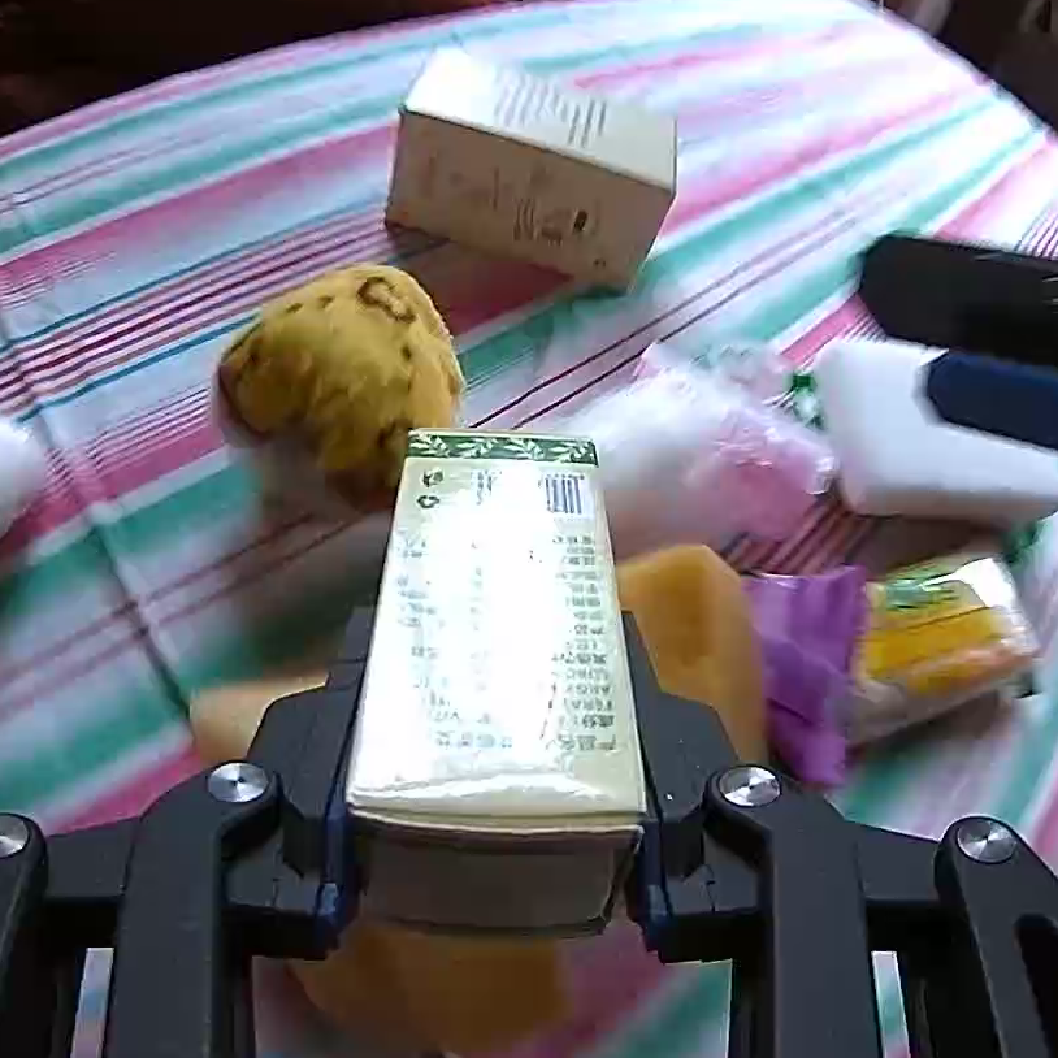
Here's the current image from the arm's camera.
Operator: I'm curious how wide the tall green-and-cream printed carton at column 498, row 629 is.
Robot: 0.031 metres
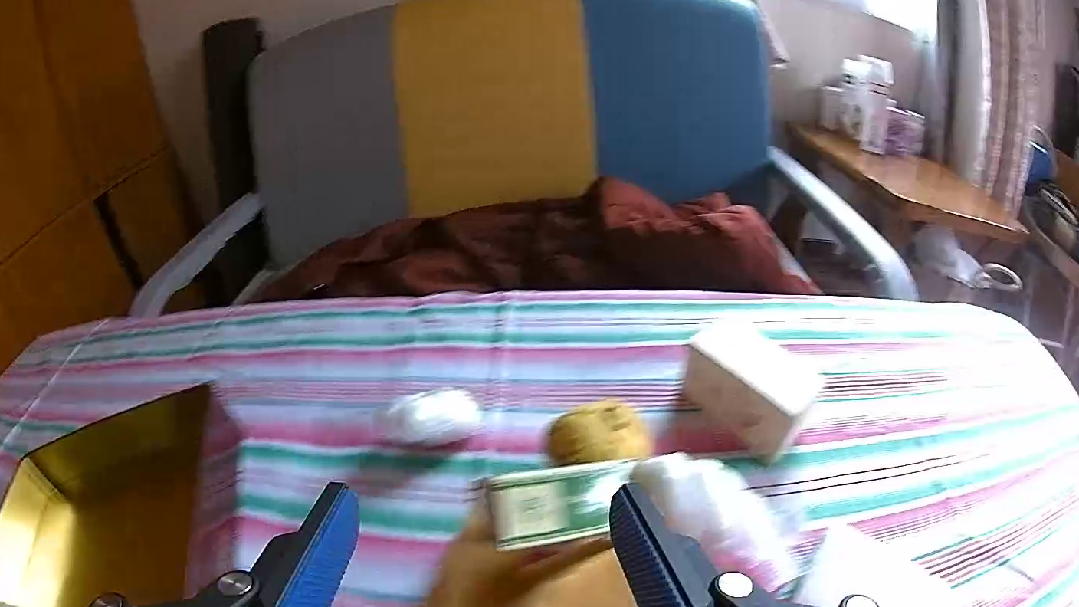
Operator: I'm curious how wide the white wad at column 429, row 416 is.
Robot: 0.038 metres
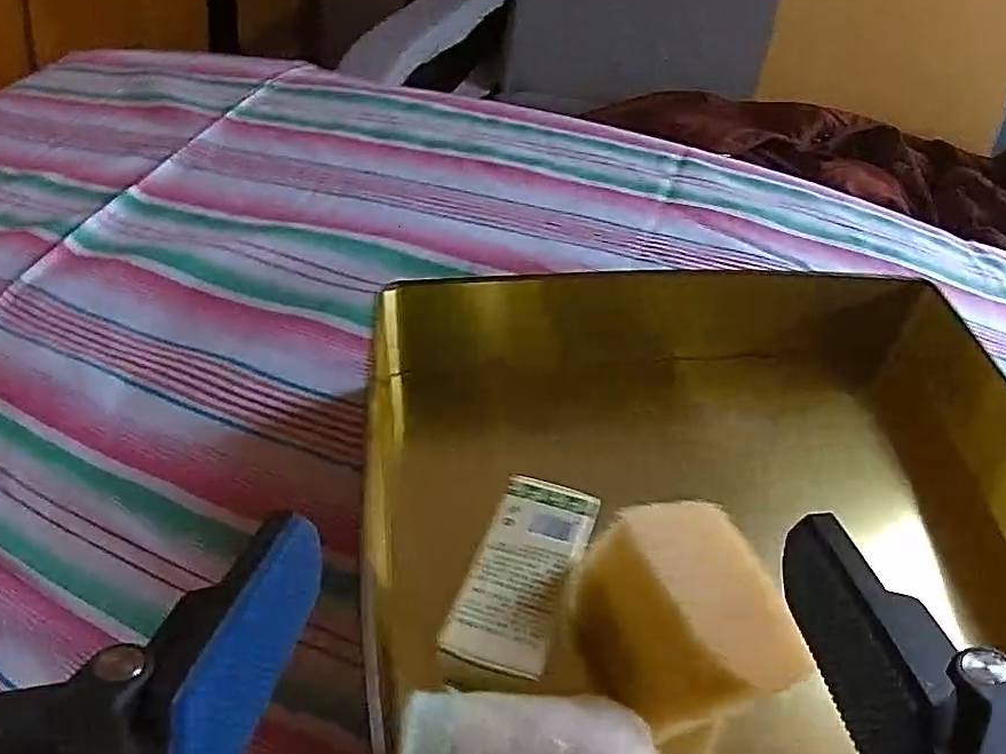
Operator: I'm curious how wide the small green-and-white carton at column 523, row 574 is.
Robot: 0.030 metres
